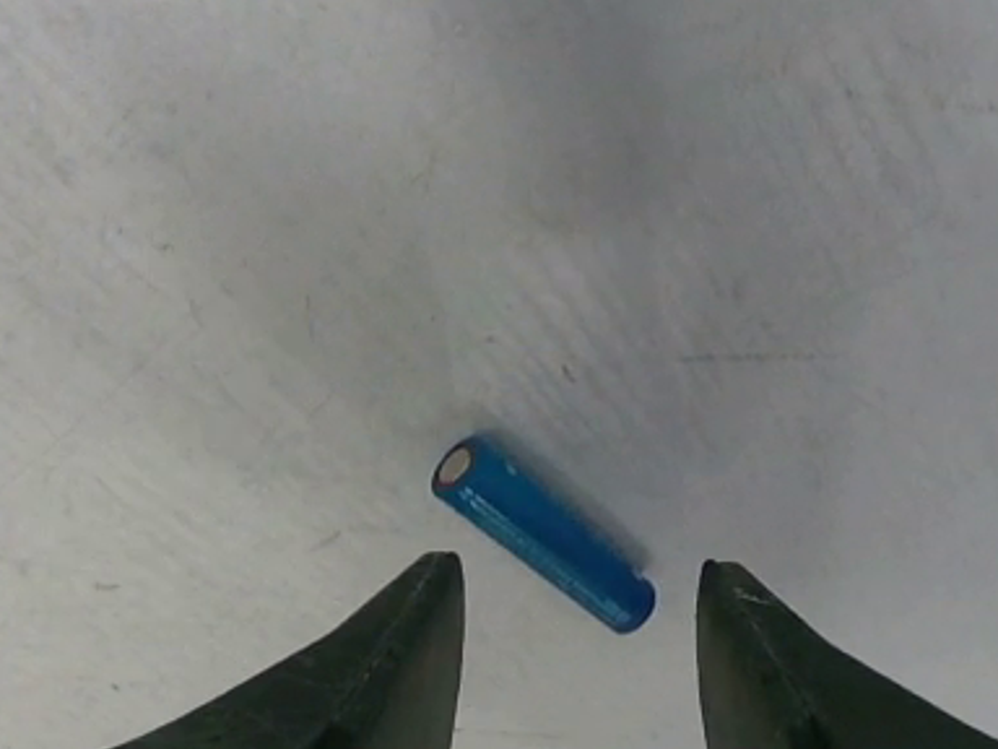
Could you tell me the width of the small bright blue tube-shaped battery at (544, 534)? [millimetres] about 11 millimetres
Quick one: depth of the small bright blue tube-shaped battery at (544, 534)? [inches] about 6.0 inches
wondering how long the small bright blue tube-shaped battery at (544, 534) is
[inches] about 1.6 inches
